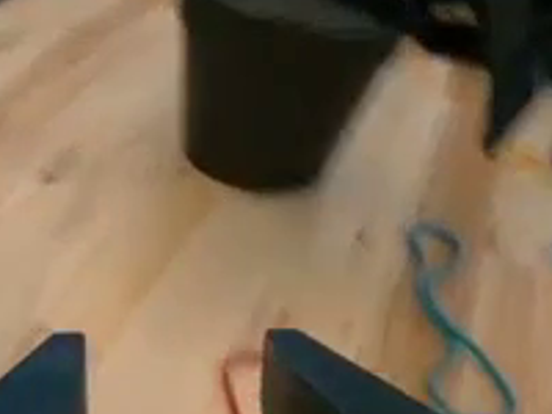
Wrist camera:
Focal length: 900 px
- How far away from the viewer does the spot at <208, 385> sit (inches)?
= 13.6
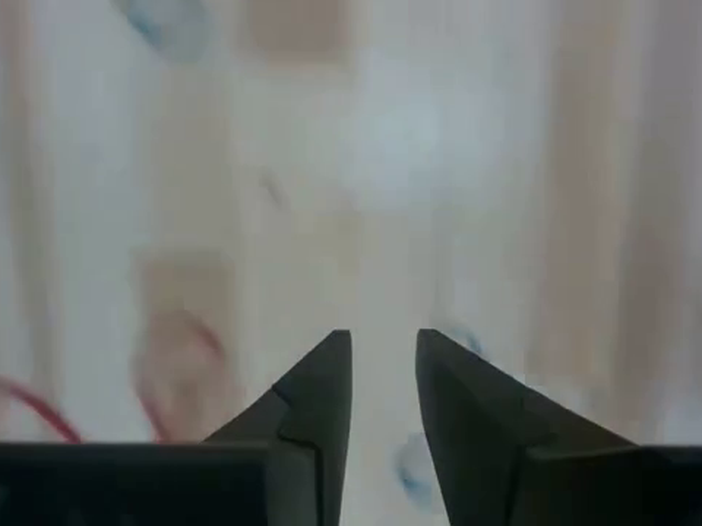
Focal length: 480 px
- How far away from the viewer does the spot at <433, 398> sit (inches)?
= 3.6
